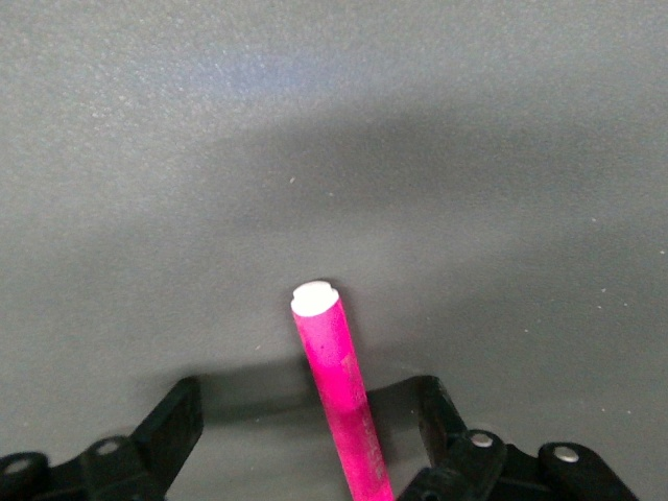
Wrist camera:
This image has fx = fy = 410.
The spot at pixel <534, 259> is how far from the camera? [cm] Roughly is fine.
13 cm

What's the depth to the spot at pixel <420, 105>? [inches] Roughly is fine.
4 in

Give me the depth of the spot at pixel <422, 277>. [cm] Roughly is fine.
13 cm

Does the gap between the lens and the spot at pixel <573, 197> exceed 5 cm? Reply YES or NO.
YES

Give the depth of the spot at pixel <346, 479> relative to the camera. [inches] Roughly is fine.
6 in

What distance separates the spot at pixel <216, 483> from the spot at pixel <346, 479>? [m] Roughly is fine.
0.05 m

